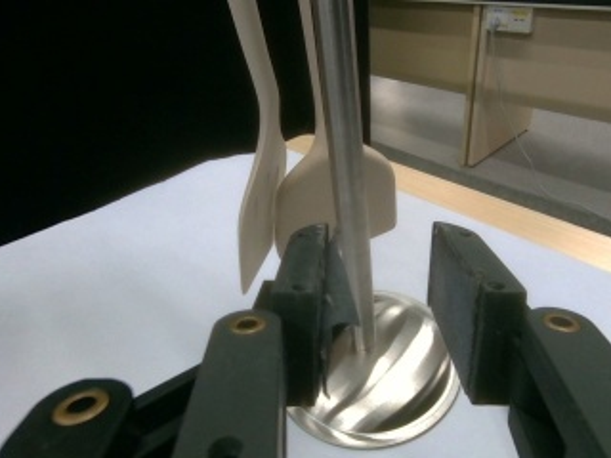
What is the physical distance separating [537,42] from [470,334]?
1.64m

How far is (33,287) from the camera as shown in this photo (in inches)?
18.53

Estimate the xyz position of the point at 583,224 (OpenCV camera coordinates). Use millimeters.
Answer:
(970, -17, 1358)

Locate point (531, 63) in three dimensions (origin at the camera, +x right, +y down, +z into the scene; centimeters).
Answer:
(81.1, -59.2, 141.1)

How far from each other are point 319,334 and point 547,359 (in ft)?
0.12

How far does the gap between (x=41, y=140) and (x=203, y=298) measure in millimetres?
422

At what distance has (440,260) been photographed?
0.312 feet

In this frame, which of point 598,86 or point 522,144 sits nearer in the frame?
point 598,86

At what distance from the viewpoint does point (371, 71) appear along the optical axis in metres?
2.03

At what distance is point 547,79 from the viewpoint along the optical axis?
139.5 cm

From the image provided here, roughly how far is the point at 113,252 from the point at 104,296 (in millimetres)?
76

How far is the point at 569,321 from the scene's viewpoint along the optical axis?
66 millimetres

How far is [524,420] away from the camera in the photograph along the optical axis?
2.64 inches

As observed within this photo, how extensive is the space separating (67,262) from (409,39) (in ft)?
5.54

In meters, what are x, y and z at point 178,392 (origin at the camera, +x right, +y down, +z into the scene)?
(-0.020, 0.026, 0.067)

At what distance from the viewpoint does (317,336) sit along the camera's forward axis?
2.99 inches

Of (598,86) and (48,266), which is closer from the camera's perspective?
(48,266)

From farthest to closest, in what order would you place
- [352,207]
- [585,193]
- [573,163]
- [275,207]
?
[573,163], [585,193], [275,207], [352,207]

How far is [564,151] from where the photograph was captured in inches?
70.24

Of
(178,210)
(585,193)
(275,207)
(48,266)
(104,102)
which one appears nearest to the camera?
(275,207)

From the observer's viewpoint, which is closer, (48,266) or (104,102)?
(48,266)

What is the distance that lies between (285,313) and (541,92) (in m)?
1.69

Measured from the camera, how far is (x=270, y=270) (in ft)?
1.43
